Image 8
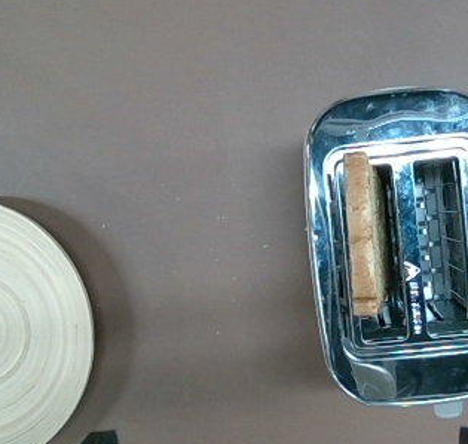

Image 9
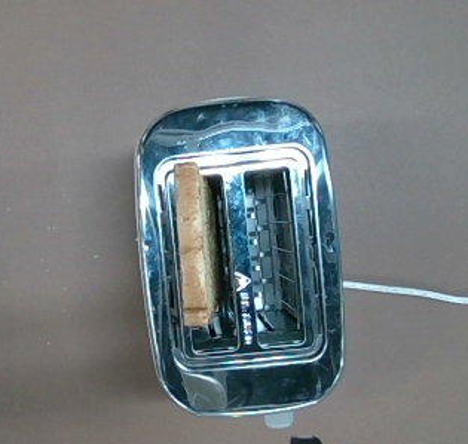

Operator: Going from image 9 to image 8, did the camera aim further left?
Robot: Yes.
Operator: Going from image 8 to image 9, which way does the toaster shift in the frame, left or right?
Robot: Left.
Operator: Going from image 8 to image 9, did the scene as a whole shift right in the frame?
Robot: No.
